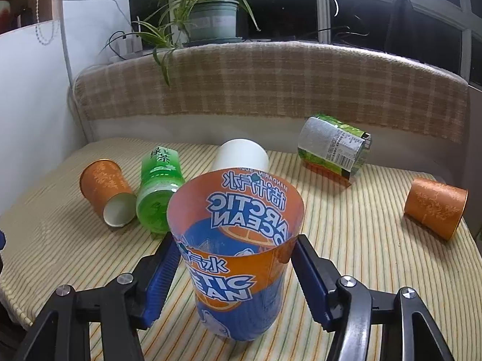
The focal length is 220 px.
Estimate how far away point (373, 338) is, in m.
0.126
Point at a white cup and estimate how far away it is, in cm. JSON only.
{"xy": [242, 156], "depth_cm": 25.7}
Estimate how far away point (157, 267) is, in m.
0.086
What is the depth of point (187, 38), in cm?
34.3
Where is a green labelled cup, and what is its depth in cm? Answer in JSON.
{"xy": [334, 150], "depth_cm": 28.5}
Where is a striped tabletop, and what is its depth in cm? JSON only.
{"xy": [388, 260], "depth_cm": 19.0}
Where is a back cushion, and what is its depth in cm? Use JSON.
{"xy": [267, 88], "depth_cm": 36.2}
